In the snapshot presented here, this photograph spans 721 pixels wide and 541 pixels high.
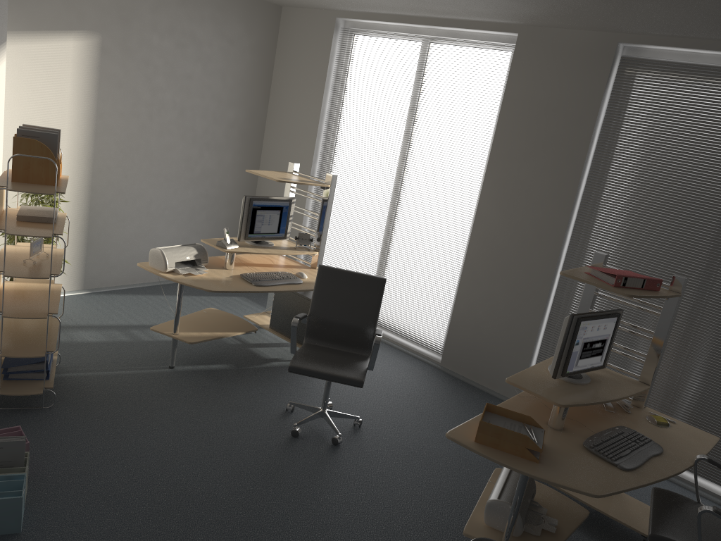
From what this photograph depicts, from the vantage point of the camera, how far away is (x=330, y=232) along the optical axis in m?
6.55

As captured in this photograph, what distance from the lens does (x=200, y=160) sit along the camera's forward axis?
253 inches

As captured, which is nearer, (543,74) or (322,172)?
(543,74)

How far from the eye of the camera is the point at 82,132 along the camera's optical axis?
17.8 feet

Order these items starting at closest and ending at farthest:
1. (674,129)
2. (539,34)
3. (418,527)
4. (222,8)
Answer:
(418,527) → (674,129) → (539,34) → (222,8)

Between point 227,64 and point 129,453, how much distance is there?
13.6 ft

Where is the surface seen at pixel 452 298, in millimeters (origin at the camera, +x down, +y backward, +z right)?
(252, -5649, 831)

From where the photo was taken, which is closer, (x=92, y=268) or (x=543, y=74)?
(x=543, y=74)

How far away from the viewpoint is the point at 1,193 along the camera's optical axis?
12.3 ft

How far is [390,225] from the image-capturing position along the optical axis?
19.7ft

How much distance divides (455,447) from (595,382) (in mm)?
1199

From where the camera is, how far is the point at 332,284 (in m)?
4.36

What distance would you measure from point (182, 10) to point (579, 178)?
12.7 feet

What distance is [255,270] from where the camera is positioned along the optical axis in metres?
5.05

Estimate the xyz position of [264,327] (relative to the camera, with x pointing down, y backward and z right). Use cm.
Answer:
(51, -552, -85)

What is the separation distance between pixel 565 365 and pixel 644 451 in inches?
22.4

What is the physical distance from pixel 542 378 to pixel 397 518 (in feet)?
3.71

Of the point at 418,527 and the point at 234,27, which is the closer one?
the point at 418,527

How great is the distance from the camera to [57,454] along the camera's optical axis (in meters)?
3.49

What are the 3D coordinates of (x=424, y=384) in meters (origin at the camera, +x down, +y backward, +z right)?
(0.97, -5.32, 0.54)

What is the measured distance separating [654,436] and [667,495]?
328 mm

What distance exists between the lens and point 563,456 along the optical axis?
9.93ft

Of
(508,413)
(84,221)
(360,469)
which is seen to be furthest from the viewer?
(84,221)
